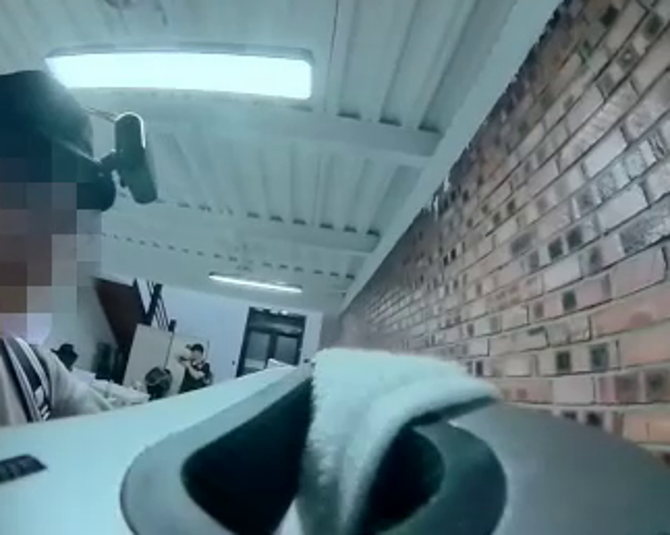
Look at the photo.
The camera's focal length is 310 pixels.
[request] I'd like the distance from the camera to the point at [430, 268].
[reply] About 142.5 centimeters.
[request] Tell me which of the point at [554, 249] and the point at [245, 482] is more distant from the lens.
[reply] The point at [554, 249].
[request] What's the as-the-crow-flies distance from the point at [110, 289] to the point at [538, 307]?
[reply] About 784.8 centimeters.
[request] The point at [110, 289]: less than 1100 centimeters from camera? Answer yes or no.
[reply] Yes.
